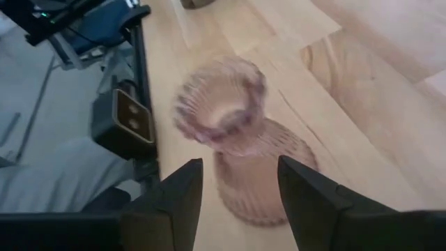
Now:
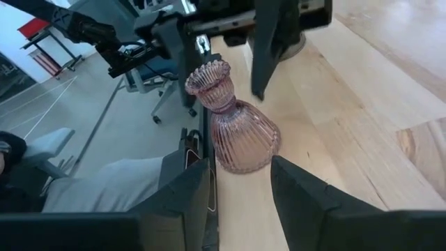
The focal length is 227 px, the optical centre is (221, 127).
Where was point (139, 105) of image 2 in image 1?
[81, 84]
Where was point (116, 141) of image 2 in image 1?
[62, 127]
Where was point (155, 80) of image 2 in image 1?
[93, 53]
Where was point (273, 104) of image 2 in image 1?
[201, 44]
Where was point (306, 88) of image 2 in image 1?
[229, 26]
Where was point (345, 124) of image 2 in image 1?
[262, 50]
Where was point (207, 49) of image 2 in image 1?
[135, 3]
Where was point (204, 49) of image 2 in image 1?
[132, 3]
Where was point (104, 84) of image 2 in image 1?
[32, 65]
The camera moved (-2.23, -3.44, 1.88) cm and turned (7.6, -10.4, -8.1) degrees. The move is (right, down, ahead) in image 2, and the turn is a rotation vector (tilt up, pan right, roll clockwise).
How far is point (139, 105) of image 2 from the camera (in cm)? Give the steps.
In image 1: (81, 84)
Lens distortion: small
Without the rotation = (81, 84) rotated by (-7.6, 10.4, 8.1) degrees = (139, 102)
Shift in y = 102 - 105 = -3 px, too small to triangulate
Depth by eye ≈ 235.5 cm
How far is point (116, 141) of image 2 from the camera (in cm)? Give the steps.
In image 1: (62, 127)
Lens distortion: small
Without the rotation = (62, 127) rotated by (-7.6, 10.4, 8.1) degrees = (116, 138)
Shift in y = 138 - 141 = -3 px, too small to triangulate
Depth by eye ≈ 206.6 cm
